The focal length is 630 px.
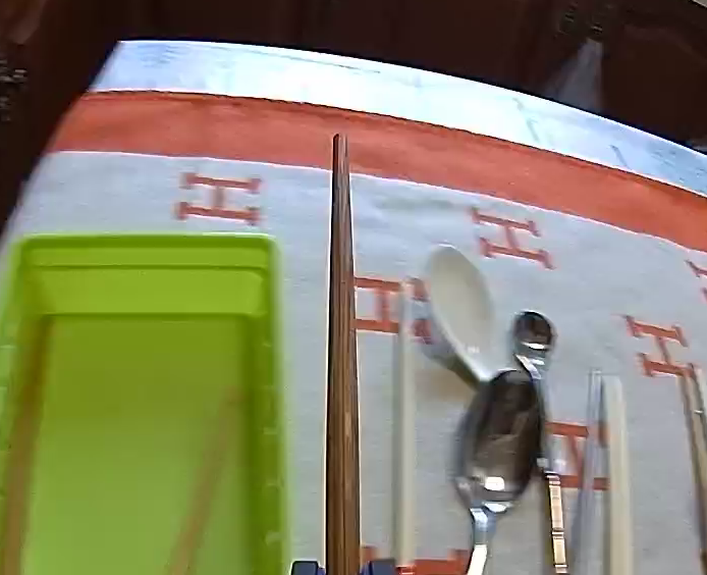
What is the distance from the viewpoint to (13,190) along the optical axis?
0.59m

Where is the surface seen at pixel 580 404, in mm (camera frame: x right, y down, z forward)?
(118, 57, 306)

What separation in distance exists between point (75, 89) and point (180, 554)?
0.73m

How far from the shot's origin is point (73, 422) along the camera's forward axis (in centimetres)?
24.2

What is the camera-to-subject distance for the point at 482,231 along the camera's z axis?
1.253ft

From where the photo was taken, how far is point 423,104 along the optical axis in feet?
1.59

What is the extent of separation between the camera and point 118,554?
0.685 feet

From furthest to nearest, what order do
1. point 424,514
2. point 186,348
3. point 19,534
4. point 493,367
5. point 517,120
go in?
point 517,120 → point 493,367 → point 186,348 → point 424,514 → point 19,534

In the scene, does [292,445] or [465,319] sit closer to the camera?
[292,445]

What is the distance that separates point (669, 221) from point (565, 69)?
60.9 cm

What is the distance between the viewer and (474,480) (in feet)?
0.82

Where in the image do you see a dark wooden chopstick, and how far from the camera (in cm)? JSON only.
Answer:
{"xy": [340, 364], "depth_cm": 14.5}

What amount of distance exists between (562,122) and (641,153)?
0.264ft

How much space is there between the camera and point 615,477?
0.28 meters

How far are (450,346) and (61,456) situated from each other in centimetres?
18.4

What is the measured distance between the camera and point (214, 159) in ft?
1.25

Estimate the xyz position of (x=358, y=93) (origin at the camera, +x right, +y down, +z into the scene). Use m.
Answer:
(0.004, -0.153, 0.474)

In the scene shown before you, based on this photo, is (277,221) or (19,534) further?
(277,221)
